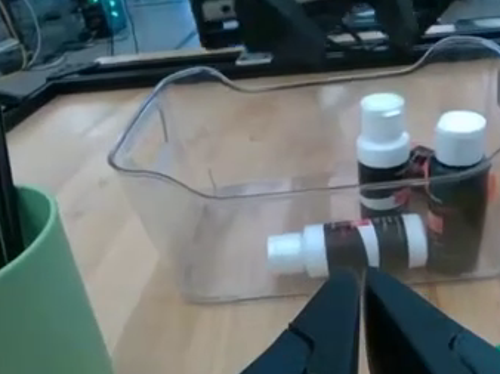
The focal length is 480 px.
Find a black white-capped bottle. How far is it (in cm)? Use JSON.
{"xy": [383, 142], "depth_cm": 26.9}
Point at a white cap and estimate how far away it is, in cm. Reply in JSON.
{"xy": [462, 123], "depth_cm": 25.2}
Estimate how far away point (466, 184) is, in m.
0.233
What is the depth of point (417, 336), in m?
0.072
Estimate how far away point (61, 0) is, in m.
4.427
